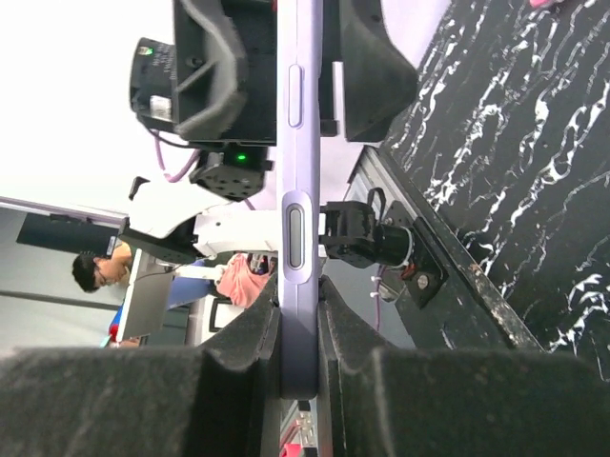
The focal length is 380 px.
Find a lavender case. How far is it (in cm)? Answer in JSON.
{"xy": [299, 16], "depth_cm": 10.4}
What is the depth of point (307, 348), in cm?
10.8
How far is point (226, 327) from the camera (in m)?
0.091
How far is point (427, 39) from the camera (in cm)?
66.0
